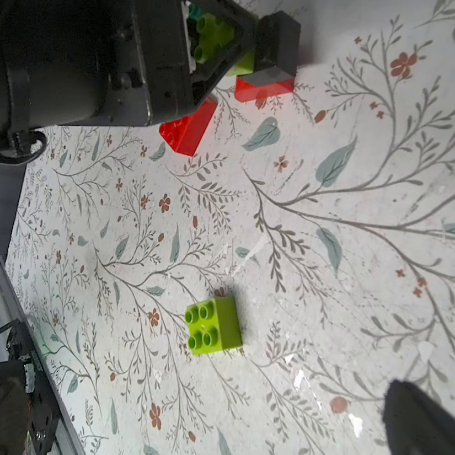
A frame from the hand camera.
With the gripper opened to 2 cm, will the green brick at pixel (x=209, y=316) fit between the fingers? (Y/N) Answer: N.
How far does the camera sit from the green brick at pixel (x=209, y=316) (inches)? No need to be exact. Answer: About 10 in.
